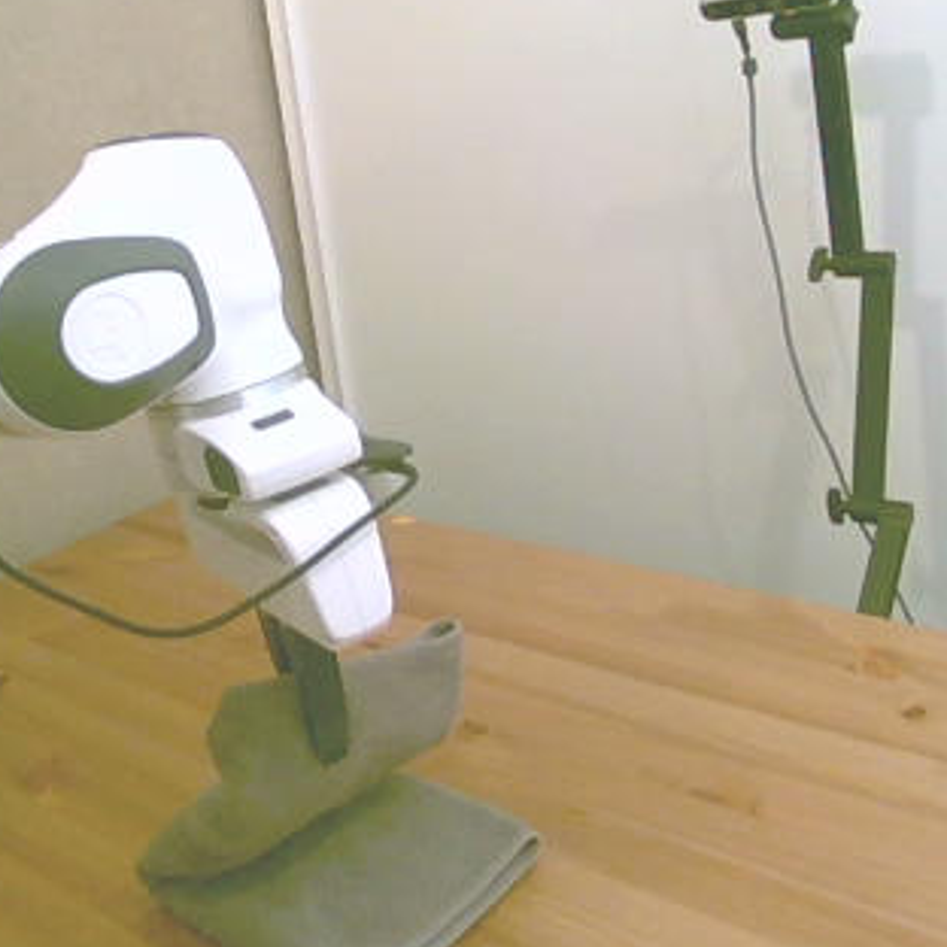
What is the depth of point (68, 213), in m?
0.549
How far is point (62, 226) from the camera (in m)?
0.542
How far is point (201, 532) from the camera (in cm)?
70.3
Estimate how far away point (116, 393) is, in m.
0.529
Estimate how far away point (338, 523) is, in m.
0.564
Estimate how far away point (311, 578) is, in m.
0.556
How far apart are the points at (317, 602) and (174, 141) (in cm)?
22.9
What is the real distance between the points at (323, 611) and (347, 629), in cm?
1.6
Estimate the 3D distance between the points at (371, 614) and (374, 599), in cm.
0.7
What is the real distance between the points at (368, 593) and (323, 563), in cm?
2.8
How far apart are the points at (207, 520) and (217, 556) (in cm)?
2.3
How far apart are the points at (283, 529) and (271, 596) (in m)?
0.082
